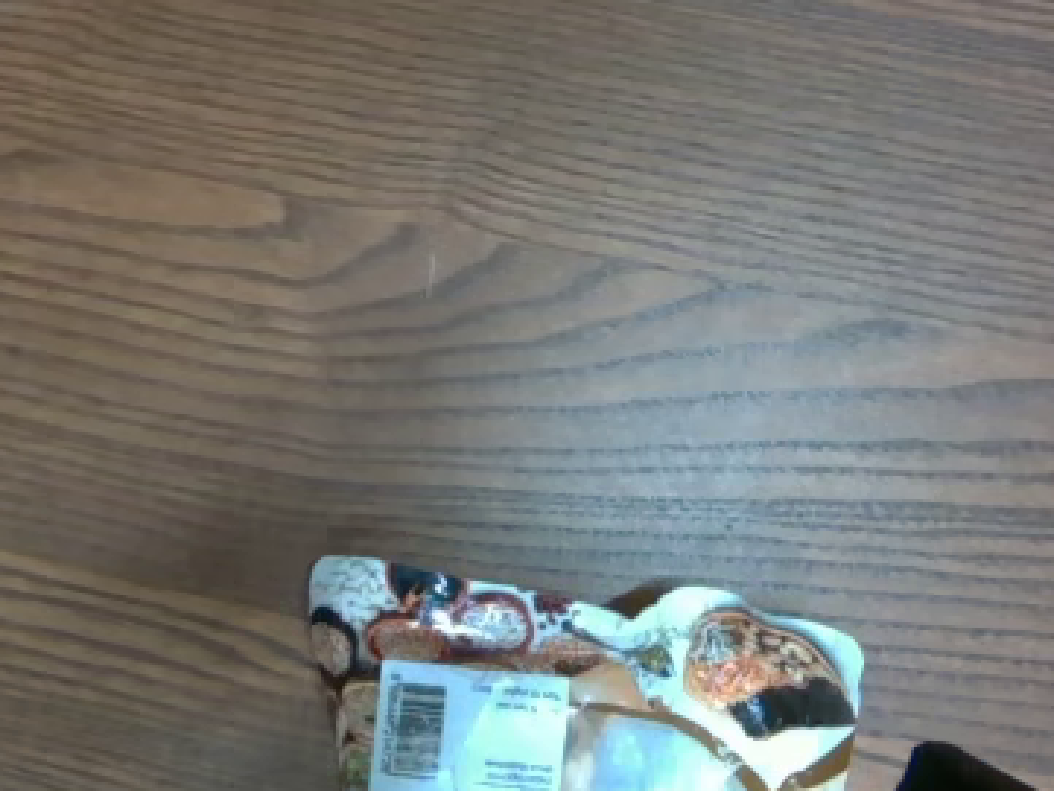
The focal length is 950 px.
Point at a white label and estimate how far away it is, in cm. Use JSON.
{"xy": [468, 725], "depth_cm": 24.0}
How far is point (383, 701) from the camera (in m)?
0.245
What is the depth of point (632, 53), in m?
0.282
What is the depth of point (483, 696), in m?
0.239
